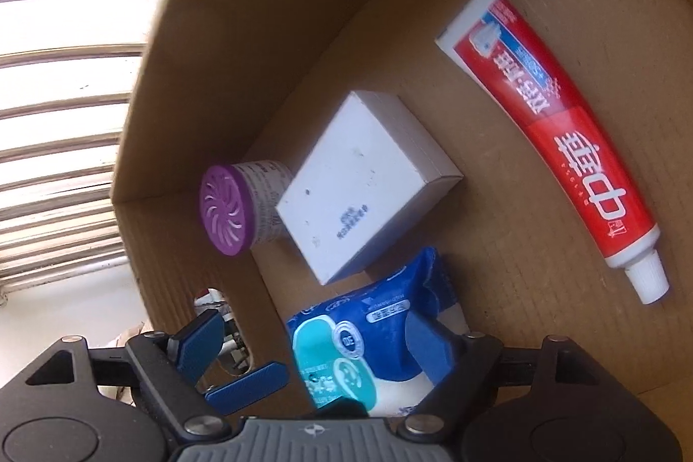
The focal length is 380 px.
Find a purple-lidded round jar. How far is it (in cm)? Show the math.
Pixel: (240, 196)
Opposite edges: (242, 163), (251, 245)
Size in pixels = sqrt((251 - 242)**2 + (245 - 163)**2) = 82 px
Physical size ~ 5.4 cm
Distance = focal length * physical size / size in pixels = 380 * 5.4 / 82 = 25.0 cm
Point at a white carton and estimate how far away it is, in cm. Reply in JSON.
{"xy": [375, 171], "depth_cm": 16.4}
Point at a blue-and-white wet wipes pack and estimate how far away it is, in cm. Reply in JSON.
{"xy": [350, 349], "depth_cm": 16.3}
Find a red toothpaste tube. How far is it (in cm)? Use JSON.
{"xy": [490, 41], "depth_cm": 12.6}
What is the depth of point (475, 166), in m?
0.165
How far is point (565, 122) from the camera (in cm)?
10.7
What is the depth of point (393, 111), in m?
0.168
